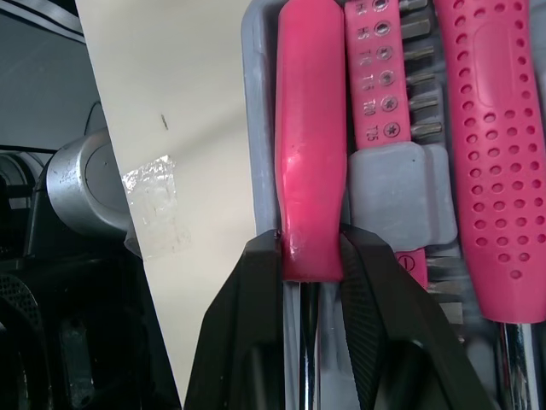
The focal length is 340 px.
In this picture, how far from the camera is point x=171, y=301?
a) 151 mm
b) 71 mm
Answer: a
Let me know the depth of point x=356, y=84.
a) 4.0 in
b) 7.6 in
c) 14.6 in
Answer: a
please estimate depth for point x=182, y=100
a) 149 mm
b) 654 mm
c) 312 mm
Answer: a
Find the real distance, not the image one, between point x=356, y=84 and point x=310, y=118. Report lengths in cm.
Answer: 2.3 cm
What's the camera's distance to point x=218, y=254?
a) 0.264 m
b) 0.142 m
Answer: b
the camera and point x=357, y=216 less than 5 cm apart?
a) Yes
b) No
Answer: b
